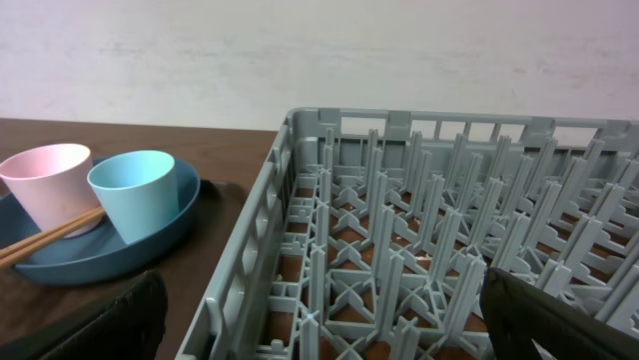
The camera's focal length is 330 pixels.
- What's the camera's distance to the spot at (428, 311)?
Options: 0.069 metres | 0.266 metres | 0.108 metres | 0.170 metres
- 0.266 metres
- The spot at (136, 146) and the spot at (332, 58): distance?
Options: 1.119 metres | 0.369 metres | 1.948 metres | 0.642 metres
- 0.369 metres
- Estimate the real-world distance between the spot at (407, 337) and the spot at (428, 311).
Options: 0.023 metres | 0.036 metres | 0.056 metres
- 0.056 metres
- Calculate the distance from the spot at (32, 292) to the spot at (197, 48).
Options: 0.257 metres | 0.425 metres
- 0.425 metres
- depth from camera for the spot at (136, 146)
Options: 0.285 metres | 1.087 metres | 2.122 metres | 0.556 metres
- 0.556 metres
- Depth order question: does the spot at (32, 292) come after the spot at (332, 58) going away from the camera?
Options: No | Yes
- No
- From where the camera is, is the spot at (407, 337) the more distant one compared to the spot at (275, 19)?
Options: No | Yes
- No
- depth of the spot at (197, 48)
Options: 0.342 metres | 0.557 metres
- 0.557 metres
